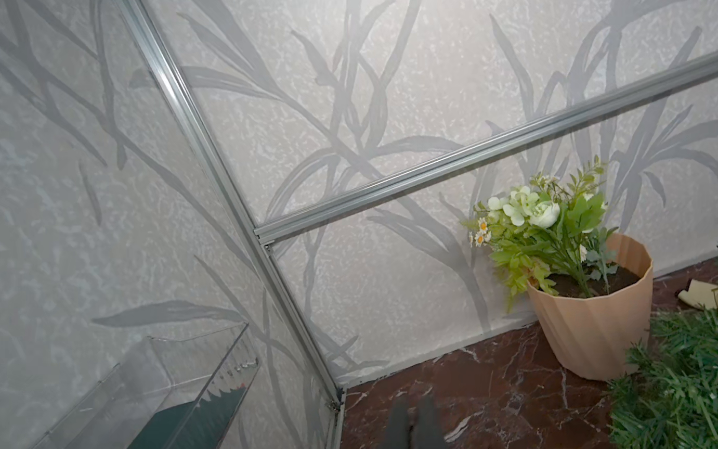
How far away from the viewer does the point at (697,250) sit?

696 millimetres.

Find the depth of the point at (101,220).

453 millimetres.

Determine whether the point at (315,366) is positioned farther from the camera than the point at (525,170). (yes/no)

Yes.

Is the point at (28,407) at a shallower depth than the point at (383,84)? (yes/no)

Yes.

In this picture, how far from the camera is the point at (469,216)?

714 millimetres.

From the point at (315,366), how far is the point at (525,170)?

607 millimetres.

